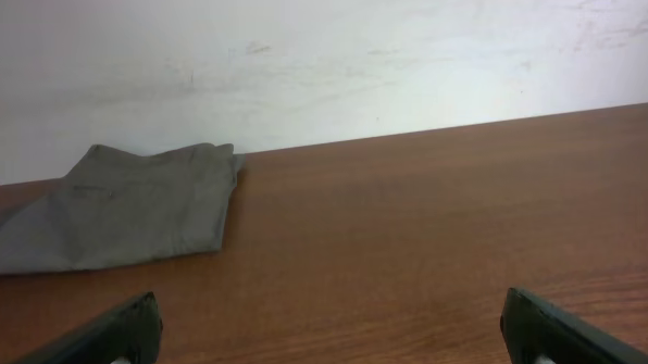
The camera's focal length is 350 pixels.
Q1. From the camera, how far is the spot at <72, 19>, in inches? Digits only.
A1. 20.5

Q2. Camera-to-white wall at <333, 52> range, in inches? Digits only.
A2. 22.5

Q3. Ranking the spot at <588, 126> and the spot at <175, 197> by distance from the camera, which comes out farther?
A3. spot at <588, 126>

Q4. Need the farther of the spot at <296, 312> and the spot at <437, 220> from the camera.
A4. spot at <437, 220>

Q5. Please report the distance between the lens and the spot at <551, 167>. I need it in inches. Digits only.
A5. 19.3

Q6. Say how far the spot at <588, 126> is from the white wall at <333, 52>. I need it in inches. Digits only.
A6. 18.1

Q7. How far is the spot at <624, 335> from where the picture was taken, in inches? Digits only.
A7. 10.3

